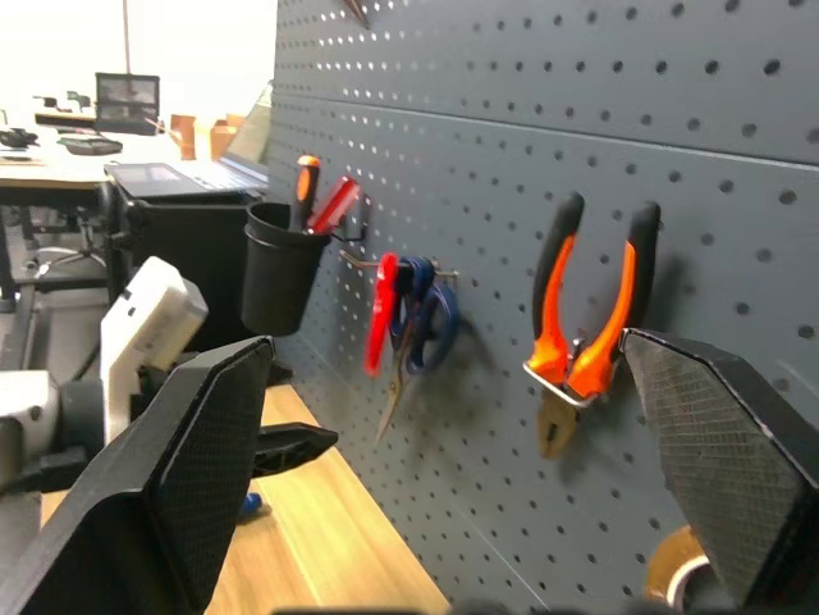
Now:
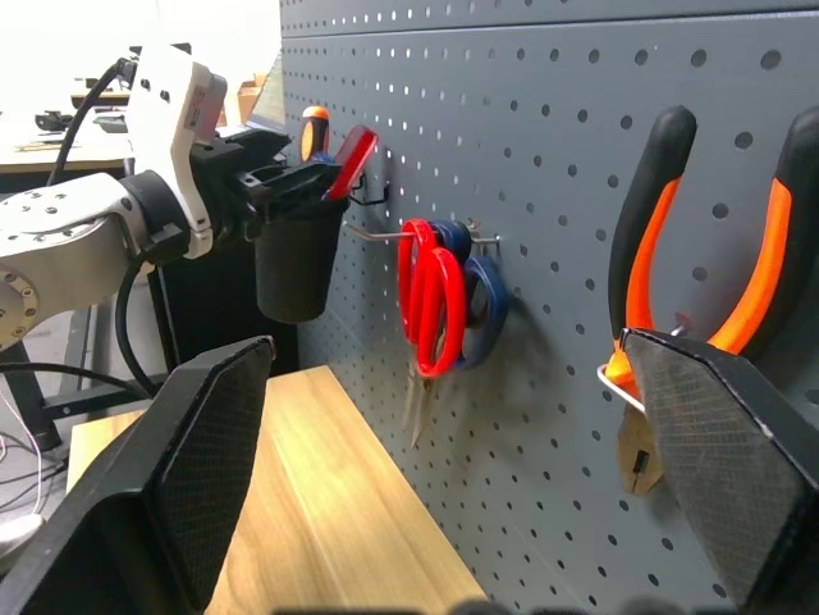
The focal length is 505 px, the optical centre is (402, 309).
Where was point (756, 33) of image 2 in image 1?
[622, 152]
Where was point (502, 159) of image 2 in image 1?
[461, 214]
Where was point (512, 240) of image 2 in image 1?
[466, 274]
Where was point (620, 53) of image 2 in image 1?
[545, 151]
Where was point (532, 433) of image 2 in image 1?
[475, 427]
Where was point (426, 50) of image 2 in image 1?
[406, 126]
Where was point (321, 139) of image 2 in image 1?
[314, 184]
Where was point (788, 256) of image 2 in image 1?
[635, 287]
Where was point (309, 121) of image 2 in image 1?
[305, 168]
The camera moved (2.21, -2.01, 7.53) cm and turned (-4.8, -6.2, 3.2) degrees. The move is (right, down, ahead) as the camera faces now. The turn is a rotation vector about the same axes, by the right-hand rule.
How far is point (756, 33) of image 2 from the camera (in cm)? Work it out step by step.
Same point in image 1: (622, 152)
Lens distortion: small
With the camera's turn undone = (622, 152) rotated by (4.8, 6.2, -3.2) degrees = (688, 79)
Parallax in x = 688 - 756 = -68 px
Pixels from centre = 688 - 402 = 286 px
Depth = (focal length × move right - pixels from centre × move ahead) / parallax = (505 × 2.21 - 286 × 7.53) / (-68) = (1116.05 - 2153.58) / (-68) = -1037.53 / (-68) = 15.3 cm
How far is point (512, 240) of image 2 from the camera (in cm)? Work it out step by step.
Same point in image 1: (466, 274)
Lens distortion: small
With the camera's turn undone = (466, 274) rotated by (4.8, 6.2, -3.2) degrees = (520, 225)
Parallax in y = 225 - 240 = -15 px
Pixels from centre = 225 - 309 = -84 px
Depth = (focal length × move down - pixels from centre × move ahead) / parallax = (505 × (-2.01) - (-84) × 7.53) / (-15) = (-1015.05 - (-632.52)) / (-15) = -382.53 / (-15) = 25.5 cm
